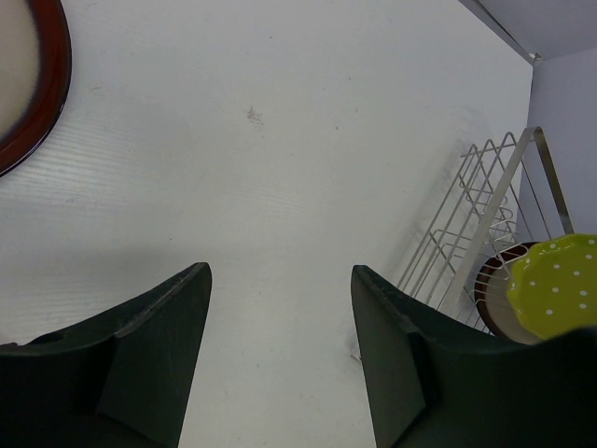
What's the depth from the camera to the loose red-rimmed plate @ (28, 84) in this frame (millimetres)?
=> 231 mm
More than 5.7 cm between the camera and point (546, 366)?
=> No
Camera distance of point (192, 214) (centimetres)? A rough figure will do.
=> 31 cm
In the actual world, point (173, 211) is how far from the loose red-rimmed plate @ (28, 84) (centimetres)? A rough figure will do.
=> 13 cm
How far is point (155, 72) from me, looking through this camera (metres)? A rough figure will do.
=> 0.29 m
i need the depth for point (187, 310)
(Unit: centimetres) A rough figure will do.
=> 12 cm
